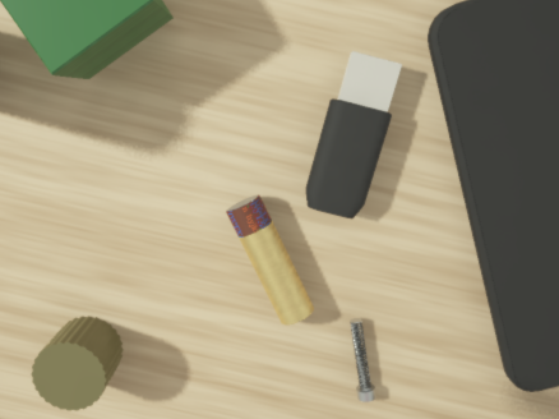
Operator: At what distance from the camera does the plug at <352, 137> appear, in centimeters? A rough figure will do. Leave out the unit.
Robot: 20
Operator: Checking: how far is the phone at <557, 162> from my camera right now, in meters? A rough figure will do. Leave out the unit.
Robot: 0.21
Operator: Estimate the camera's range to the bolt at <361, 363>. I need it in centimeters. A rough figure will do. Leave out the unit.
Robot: 23
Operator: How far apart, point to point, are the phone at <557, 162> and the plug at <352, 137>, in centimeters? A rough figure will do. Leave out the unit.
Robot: 7
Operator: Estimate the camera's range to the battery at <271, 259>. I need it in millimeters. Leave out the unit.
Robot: 211
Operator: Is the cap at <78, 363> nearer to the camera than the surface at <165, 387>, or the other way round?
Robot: cap at <78, 363>
